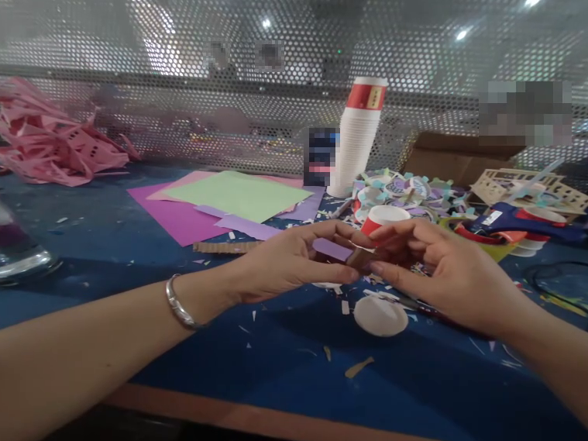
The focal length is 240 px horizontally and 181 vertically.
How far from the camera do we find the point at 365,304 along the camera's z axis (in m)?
0.266

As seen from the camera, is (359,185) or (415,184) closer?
(415,184)

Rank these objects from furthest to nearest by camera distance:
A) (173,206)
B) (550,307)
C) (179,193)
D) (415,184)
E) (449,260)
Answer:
(179,193)
(173,206)
(415,184)
(550,307)
(449,260)

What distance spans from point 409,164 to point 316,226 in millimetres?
437

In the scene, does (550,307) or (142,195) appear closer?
(550,307)

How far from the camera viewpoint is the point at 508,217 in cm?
31.9

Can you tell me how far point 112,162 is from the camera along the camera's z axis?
2.030 ft

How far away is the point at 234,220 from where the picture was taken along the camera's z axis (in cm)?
43.3

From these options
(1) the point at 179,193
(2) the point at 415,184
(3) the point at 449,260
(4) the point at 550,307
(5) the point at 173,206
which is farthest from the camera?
(1) the point at 179,193

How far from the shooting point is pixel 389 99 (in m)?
0.578

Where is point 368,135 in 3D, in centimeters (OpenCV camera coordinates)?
(14.3, -21.3, 46.0)

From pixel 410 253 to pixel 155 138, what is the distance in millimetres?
1010

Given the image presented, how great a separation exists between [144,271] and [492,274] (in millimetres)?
370

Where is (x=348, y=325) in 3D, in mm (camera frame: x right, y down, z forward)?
(58, 148, 251)

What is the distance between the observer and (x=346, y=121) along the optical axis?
0.453 m

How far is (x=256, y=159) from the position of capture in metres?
0.769

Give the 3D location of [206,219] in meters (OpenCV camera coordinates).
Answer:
(-0.153, -0.001, 0.435)

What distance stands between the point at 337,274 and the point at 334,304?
10.4 centimetres

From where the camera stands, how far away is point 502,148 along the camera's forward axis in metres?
0.484

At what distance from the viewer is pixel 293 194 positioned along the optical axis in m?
0.545

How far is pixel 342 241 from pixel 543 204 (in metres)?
0.448

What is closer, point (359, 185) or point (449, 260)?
point (449, 260)

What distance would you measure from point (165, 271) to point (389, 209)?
320 mm
